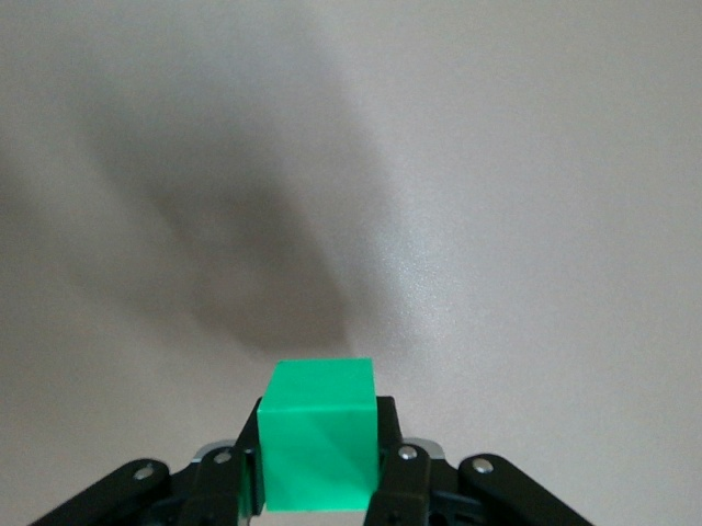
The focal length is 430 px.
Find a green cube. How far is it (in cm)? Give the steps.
Position in the image: (318, 410)
Edges: (260, 437), (377, 433)
Span in the image = √((377 - 260)² + (437 - 433)²) = 117 px
Actual span ≈ 3.3 cm
Distance = focal length × actual span / span in the image = 430 × 3.3 / 117 = 12.1 cm
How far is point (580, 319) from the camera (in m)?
0.209
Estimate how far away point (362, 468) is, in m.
0.119
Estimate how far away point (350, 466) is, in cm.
11.9
